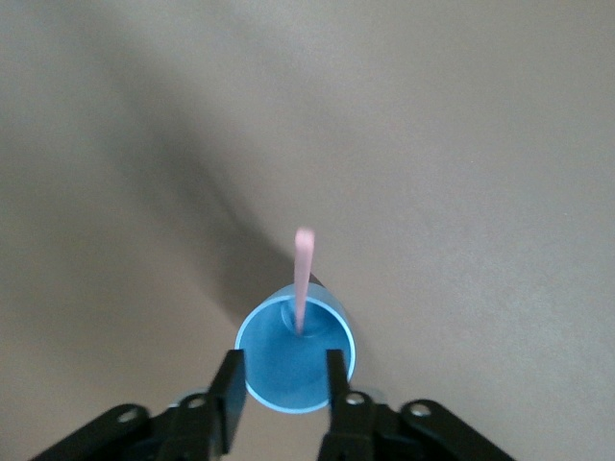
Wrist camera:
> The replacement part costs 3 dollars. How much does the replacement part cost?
The replacement part costs 3 dollars.
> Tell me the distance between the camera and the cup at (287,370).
28.9 cm, roughly.
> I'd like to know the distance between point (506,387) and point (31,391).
I'd say 45.7 cm.
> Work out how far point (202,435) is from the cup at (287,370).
It comes to 20.3 cm.
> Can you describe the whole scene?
The view looks past two black gripper fingers towards a blue cup, with a pale pink stick-like object poking out of it. The surface behind is plain and greyish, and a soft dark shadow stretches across it towards the upper left.
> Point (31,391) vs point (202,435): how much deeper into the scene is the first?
Looks like 27.4 cm.
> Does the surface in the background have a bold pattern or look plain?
It looks plain and greyish, with no bold pattern.
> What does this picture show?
A black two-fingered gripper is at a blue cup that has a pale pink stick-like object in it, against a plain grey surface.
